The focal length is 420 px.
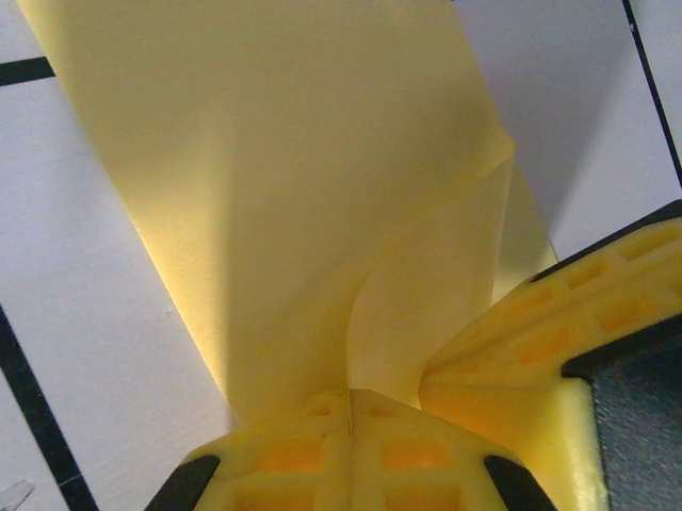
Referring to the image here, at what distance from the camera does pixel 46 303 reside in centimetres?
7.5

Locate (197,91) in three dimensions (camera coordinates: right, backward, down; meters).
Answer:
(-0.030, -0.088, -0.035)

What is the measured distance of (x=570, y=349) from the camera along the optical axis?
0.06 m

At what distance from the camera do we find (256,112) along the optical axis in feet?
0.30

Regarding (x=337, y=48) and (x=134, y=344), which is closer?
(x=134, y=344)

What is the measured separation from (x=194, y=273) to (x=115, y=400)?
2.8cm

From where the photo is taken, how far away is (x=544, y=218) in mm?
123

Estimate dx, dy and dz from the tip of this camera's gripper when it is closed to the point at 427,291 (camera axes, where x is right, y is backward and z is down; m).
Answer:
(0.021, -0.011, -0.026)

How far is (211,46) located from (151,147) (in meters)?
0.03

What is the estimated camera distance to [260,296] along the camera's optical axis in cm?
9.0

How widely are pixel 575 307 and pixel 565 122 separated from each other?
80mm

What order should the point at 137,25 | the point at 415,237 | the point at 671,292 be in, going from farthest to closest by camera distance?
the point at 415,237, the point at 137,25, the point at 671,292

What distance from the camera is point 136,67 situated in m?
0.08

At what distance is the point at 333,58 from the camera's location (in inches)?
3.95

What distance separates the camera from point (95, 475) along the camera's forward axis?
7.6cm

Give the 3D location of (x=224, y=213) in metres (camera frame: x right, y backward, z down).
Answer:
(-0.024, -0.088, -0.009)

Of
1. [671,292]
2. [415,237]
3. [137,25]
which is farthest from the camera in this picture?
[415,237]

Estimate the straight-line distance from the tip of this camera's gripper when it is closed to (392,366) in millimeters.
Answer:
15

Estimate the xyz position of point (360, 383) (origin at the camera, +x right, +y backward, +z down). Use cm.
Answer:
(0.5, -9.7, 2.9)

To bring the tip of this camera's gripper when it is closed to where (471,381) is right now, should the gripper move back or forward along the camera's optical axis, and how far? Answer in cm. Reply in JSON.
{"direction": "back", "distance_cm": 1.8}

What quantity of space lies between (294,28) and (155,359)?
3.11 inches

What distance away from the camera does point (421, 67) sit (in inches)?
4.33

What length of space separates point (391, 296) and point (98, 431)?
0.07 metres

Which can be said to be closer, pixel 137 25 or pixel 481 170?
pixel 137 25

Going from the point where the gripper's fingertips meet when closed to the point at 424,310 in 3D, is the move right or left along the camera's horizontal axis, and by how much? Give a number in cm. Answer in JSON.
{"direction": "right", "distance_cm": 2.0}

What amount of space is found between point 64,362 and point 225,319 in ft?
0.10

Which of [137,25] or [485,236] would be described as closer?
[137,25]
